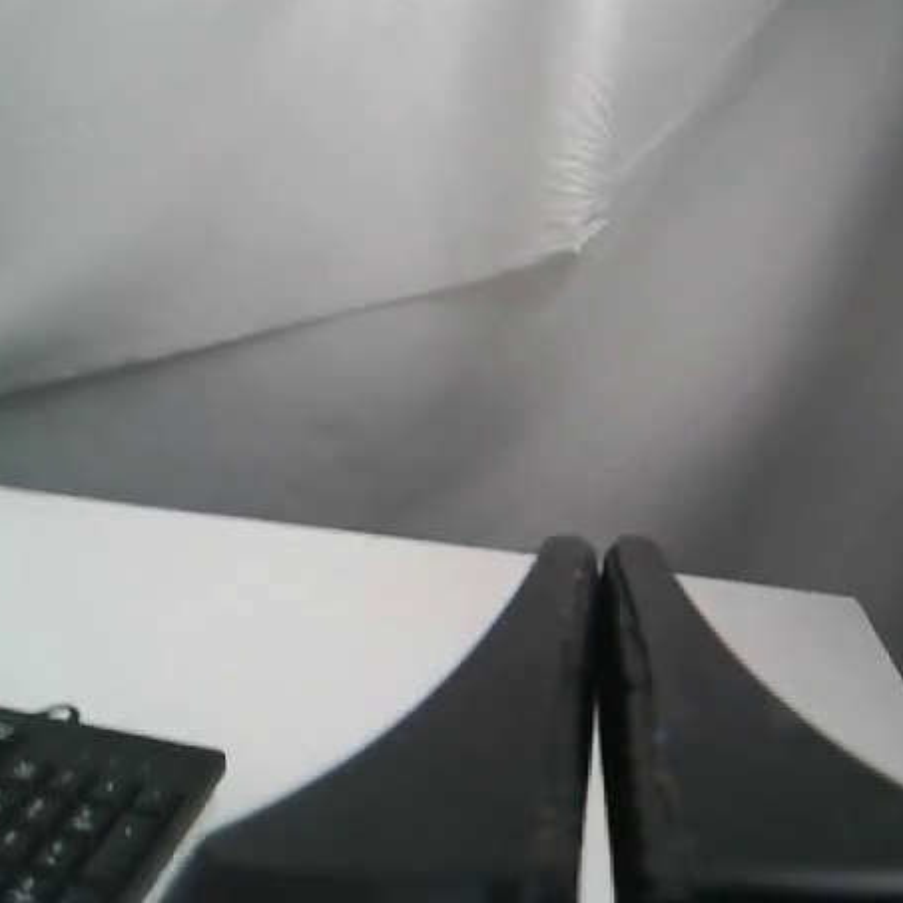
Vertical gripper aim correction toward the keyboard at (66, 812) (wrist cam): down
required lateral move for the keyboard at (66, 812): left
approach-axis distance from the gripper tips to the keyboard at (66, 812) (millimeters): 220
